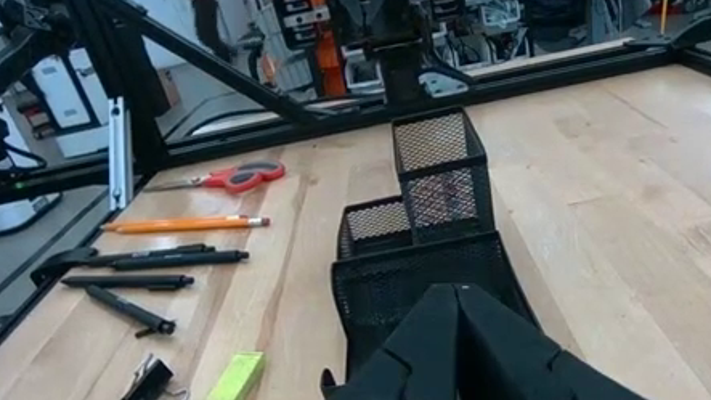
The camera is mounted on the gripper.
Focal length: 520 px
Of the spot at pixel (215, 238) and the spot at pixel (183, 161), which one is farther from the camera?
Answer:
Given the spot at pixel (183, 161) and the spot at pixel (215, 238), the farther one from the lens is the spot at pixel (183, 161).
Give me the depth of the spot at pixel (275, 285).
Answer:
From where the picture was taken, the spot at pixel (275, 285) is about 40.7 centimeters away.
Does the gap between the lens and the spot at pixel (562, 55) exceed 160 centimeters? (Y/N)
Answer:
N
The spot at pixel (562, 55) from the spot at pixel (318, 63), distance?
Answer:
Taking depth into account, the spot at pixel (562, 55) and the spot at pixel (318, 63) are 182.7 centimeters apart.
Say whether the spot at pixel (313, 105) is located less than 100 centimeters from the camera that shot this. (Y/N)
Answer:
Y
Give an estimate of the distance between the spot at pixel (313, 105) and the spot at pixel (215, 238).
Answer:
A string stretched from the spot at pixel (313, 105) to the spot at pixel (215, 238) would measure 34.4 centimeters.
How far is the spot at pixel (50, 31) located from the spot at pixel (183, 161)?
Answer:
The spot at pixel (50, 31) and the spot at pixel (183, 161) sit about 29.2 centimeters from each other.
